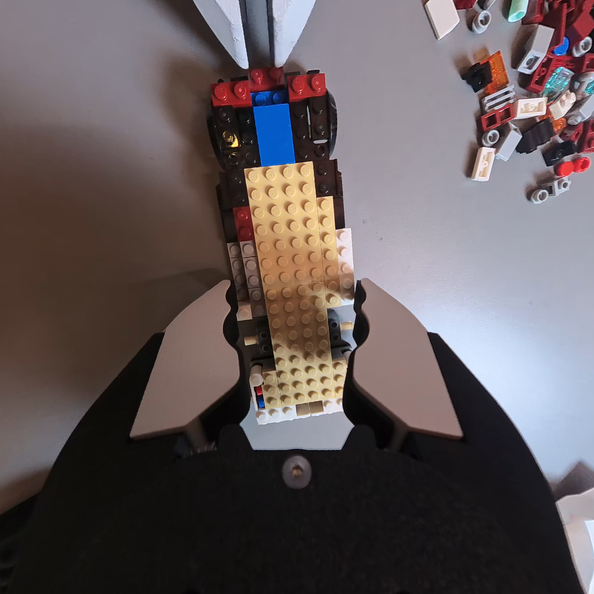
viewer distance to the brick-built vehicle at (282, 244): 123 millimetres.
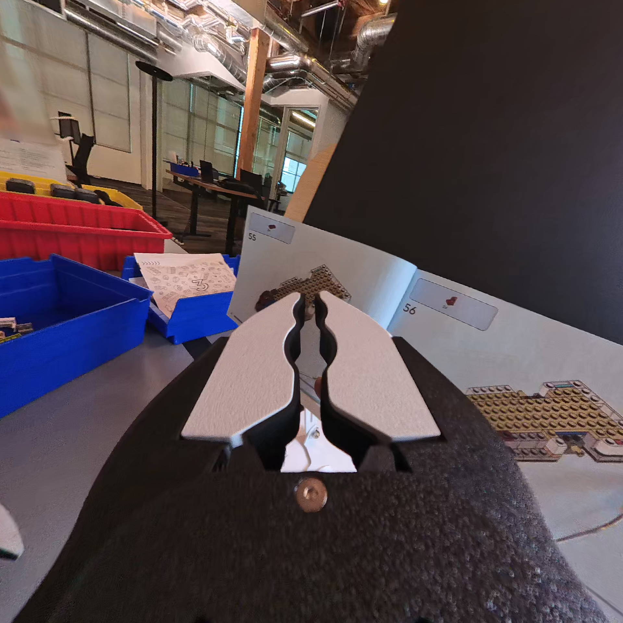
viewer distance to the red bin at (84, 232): 547 millimetres.
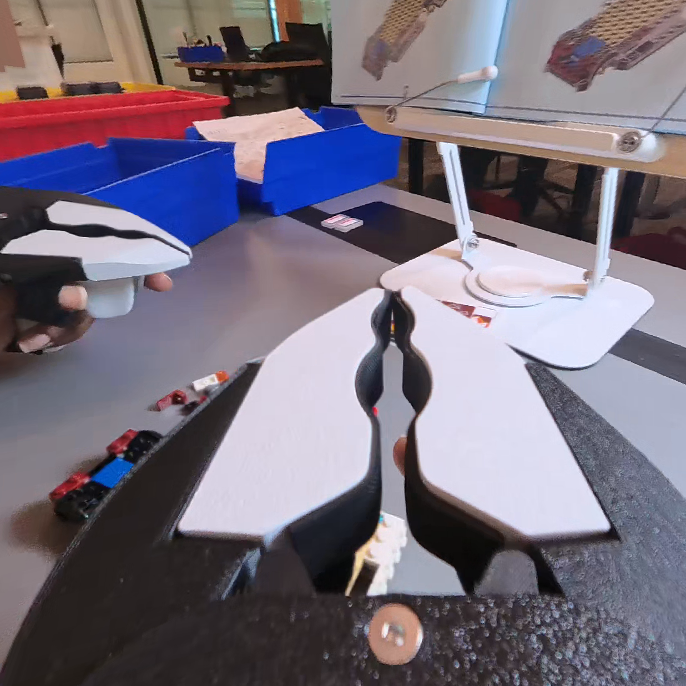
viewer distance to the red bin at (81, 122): 724 millimetres.
